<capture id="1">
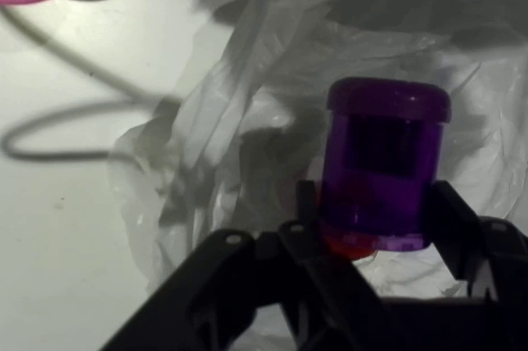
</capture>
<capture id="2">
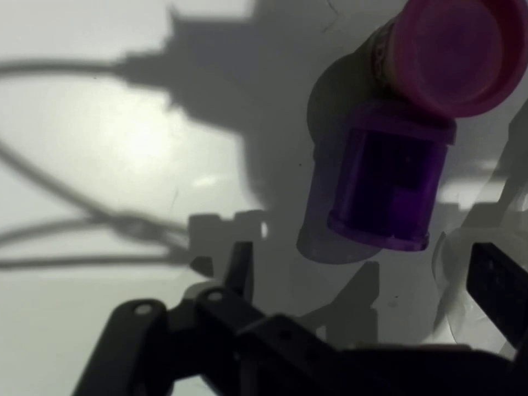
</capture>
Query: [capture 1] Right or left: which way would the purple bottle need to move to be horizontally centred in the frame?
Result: left
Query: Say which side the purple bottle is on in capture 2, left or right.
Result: right
